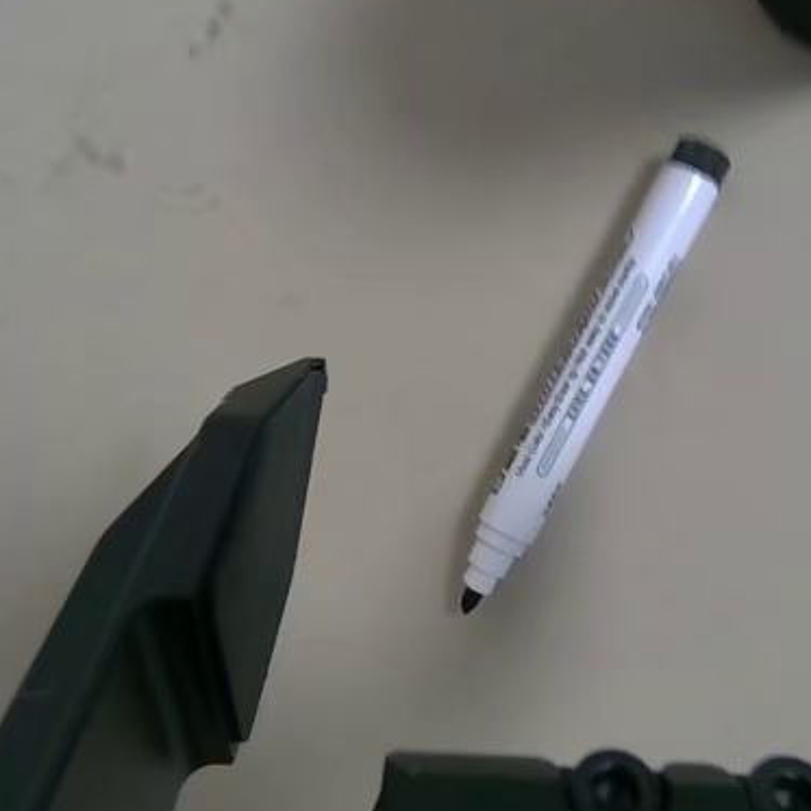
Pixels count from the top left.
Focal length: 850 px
the marker longest visible dimension = 5 inches
estimated depth of the marker = 7 inches
